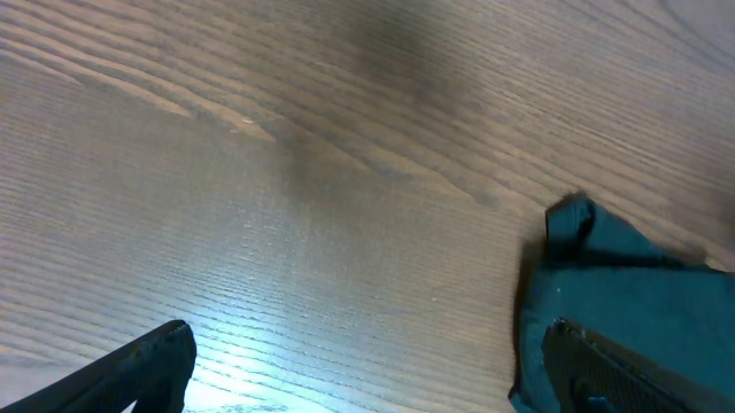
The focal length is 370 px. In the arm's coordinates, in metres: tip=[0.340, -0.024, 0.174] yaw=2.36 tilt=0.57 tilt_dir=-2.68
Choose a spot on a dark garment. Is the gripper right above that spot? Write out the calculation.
Dark garment: at (655, 302)
Going straight down, the gripper lands at: (317, 272)
Gap right in the picture ≈ 0.295 m
Gap up in the picture ≈ -0.029 m
Picture right, in the arm's axes = (cos(yaw), sin(yaw)) = (cos(2.36), sin(2.36)) = (-0.710, 0.704)
Picture up, in the arm's axes = (-sin(yaw), cos(yaw)) = (-0.704, -0.710)
Move = gap right × picture right + gap up × picture up = 0.295 × (-0.710, 0.704) + (-0.029) × (-0.704, -0.710) = (-0.189, 0.228) m
New position = tip + move = (0.340, -0.024) + (-0.189, 0.228) = (0.151, 0.204) m
Length of the move = √((-0.189)² + 0.228²) = 0.296 m
Lined up (within 0.02 m)? 0.296 ≥ 0.02, so no
